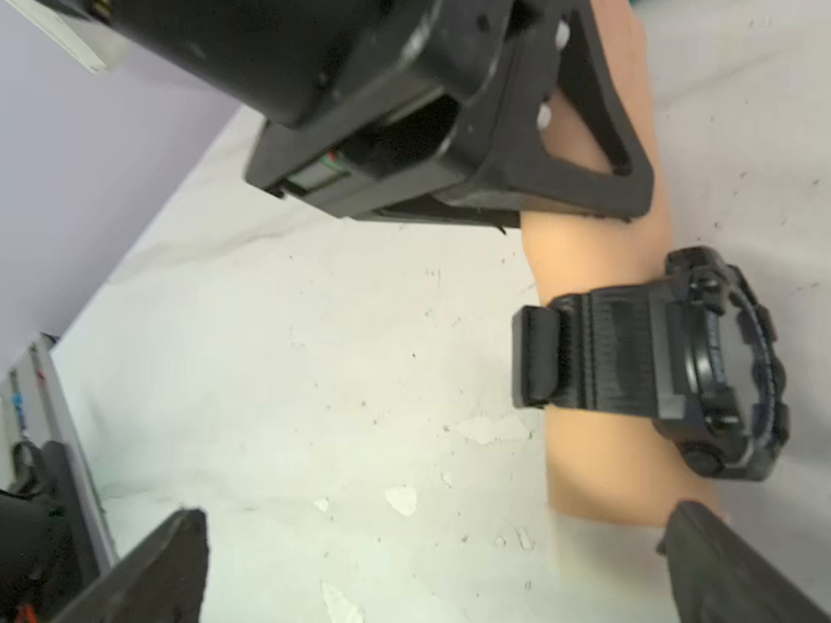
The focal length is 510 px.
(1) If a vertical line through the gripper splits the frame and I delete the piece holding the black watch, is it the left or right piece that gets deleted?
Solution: right
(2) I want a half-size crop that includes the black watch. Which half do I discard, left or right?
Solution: left
